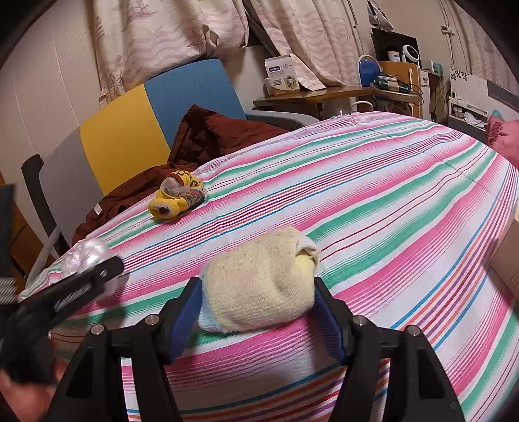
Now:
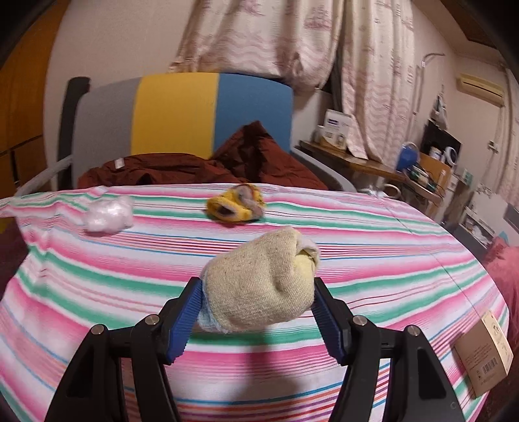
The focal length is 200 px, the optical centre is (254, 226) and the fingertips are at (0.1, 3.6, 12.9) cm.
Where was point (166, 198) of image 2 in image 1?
[125, 223]
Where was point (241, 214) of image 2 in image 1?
[175, 205]
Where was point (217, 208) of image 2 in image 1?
[157, 211]
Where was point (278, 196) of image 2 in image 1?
[224, 166]
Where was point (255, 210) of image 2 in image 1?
[190, 194]
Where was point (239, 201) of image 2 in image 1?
[168, 195]
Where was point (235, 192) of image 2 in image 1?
[162, 188]
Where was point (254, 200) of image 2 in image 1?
[185, 185]
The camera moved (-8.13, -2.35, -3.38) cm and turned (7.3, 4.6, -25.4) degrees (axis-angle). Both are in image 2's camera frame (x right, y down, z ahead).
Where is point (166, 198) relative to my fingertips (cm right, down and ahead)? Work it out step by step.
Same point in image 1: (125, 223)
Lens distortion: too large to triangulate
Depth ≈ 31.0 cm
Right of the camera ≈ -14.8 cm
Down from the camera ≈ -4.7 cm
From the fingertips = (right, down, depth) − fingertips = (-14.8, -4.7, 31.0) − (0.1, 3.6, 12.9) = (-14.9, -8.3, 18.1) cm
Between the fingers? no
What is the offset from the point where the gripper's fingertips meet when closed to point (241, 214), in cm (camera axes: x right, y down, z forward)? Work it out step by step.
Same point in image 1: (175, 205)
Lens distortion: small
Corrected for the turn = (175, 205) rotated by (-7.3, -4.6, 25.4) degrees = (169, 194)
Disparity in x = 169 − 241 = -72 px
Pixels from centre = 169 − 254 = -85 px
Depth = (focal length × move right − pixels from centre × move ahead) / disparity = (200 × (-8.13) − (-85) × (-3.38)) / (-72) = (-1626 − 287.3) / (-72) = -1913.3 / (-72) = 26.6 cm
Right of the camera = (x − centre x) × depth / focal length = (241 − 254) × 26.6 / 200 = -1.7 cm
Down from the camera = (y − centre y) × depth / focal length = (214 − 226) × 26.6 / 200 = -1.6 cm
From the fingertips = (right, down, depth) − fingertips = (-1.7, -1.6, 26.6) − (0.1, 3.6, 12.9) = (-1.8, -5.2, 13.7) cm
Between the fingers? no
